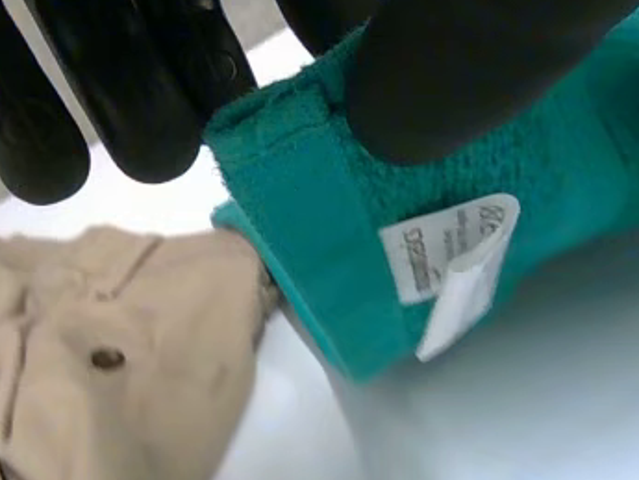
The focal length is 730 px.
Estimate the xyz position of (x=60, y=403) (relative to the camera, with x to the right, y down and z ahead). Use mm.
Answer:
(-101, 63, 278)

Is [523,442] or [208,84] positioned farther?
[523,442]

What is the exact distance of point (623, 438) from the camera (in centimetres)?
23.6

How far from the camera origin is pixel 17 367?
31.7 cm

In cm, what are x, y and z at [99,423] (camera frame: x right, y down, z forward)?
(-8.3, 6.9, 26.9)

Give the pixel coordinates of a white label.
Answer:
(454, 256)

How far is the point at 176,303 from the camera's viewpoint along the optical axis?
36.1 centimetres

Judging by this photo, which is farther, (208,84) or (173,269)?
(173,269)

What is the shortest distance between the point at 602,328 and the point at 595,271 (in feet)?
0.088

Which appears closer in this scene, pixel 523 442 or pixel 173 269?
pixel 523 442

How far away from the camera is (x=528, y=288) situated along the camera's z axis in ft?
0.958

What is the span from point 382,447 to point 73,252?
0.271 metres

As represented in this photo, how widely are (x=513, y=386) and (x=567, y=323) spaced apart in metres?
0.032

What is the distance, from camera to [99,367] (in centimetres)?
32.4

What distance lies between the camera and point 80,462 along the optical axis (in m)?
0.256

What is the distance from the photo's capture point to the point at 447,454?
253mm

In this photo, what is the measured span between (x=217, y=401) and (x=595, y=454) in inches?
5.54

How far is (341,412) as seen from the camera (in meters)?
0.284
